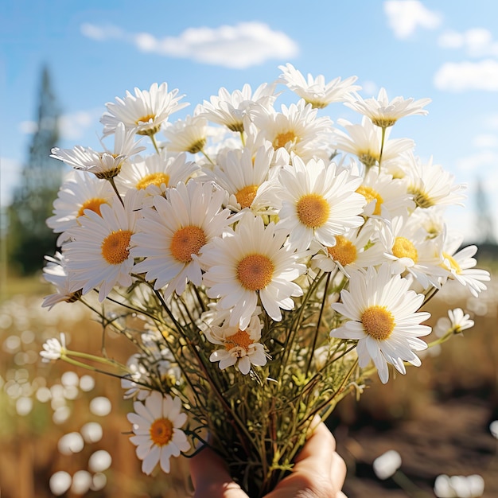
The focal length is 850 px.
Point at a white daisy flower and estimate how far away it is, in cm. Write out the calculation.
Location: (178, 235)
Edges: (152, 281), (208, 182)
Apparent size = √((208 - 152)² + (281 - 182)²) = 114 px
True size ≈ 6.3 cm
Distance from the camera = focal length · true size / apparent size = 850 · 6.3 / 114 = 47.0 cm
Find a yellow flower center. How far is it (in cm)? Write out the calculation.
Location: (187, 243)
Edges: (173, 257), (200, 228)
Apparent size = √((200 - 173)² + (257 - 228)²) = 40 px
True size ≈ 2.2 cm
Distance from the camera = focal length · true size / apparent size = 850 · 2.2 / 40 = 46.8 cm
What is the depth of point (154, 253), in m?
0.47
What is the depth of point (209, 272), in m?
0.46
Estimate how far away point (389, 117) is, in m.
0.52
